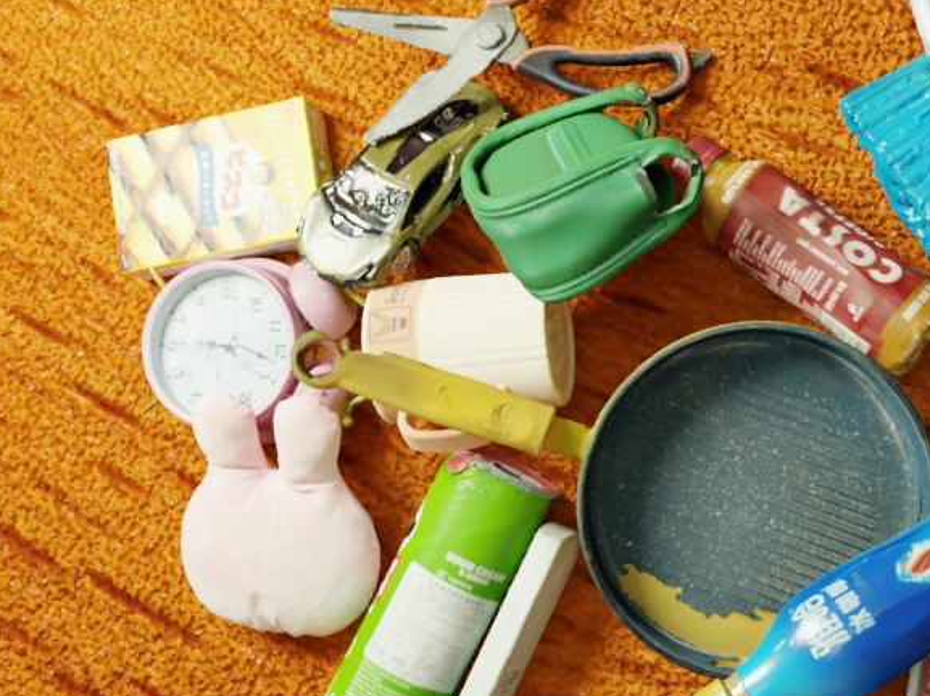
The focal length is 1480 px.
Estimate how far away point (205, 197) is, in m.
0.911
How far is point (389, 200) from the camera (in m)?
0.849
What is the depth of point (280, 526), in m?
0.849
